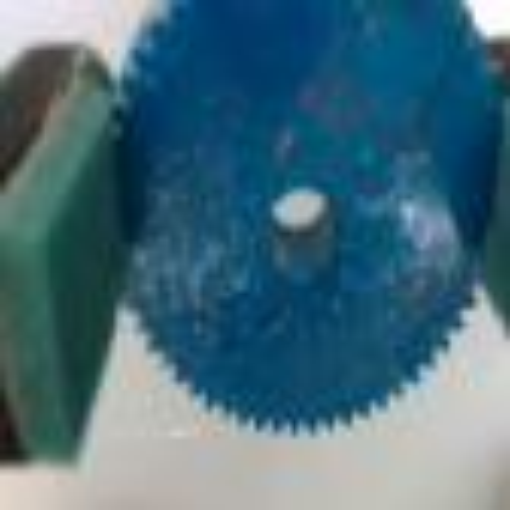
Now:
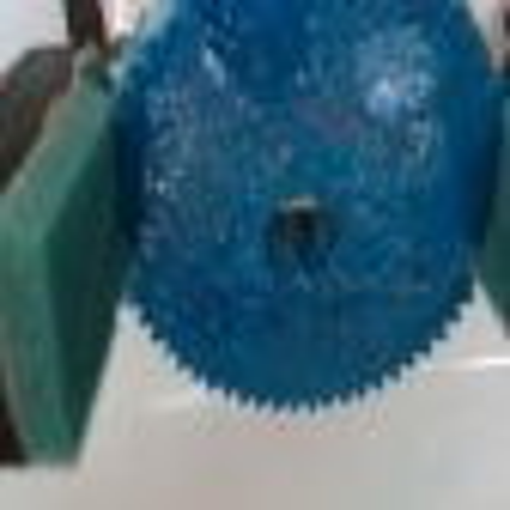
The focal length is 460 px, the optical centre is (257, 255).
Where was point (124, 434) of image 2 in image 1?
[138, 445]
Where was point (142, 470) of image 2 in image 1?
[157, 479]
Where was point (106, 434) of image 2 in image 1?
[120, 446]
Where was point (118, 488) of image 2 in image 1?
[133, 498]
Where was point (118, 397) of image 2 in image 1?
[131, 410]
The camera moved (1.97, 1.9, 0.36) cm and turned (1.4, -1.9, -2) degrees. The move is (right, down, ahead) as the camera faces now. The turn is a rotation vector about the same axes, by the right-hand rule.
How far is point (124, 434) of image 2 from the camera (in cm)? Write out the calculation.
In image 1: (138, 445)
Lens distortion: too large to triangulate
Depth by eye ≈ 41.2 cm
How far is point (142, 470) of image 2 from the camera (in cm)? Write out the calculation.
In image 1: (157, 479)
Lens distortion: too large to triangulate
Depth by eye ≈ 42.1 cm
